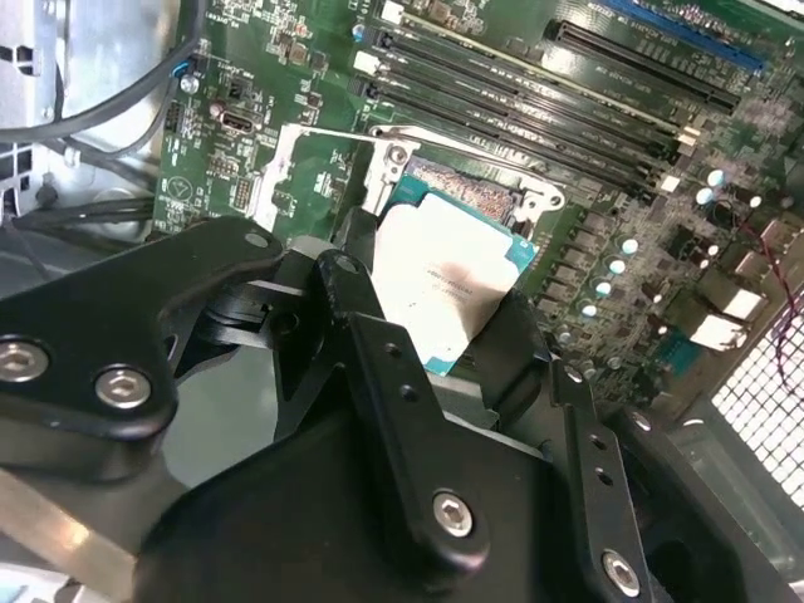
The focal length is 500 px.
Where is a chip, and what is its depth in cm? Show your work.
Pixel: (447, 282)
Endpoints: (375, 234), (491, 314)
Size in the image = √((491 - 375)² + (314 - 234)²) = 141 px
True size ≈ 4.3 cm
Depth = focal length × true size / size in the image = 500 × 4.3 / 141 = 15.2 cm
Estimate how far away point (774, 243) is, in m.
0.25
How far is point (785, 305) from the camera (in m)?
0.24
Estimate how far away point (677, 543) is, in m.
0.09
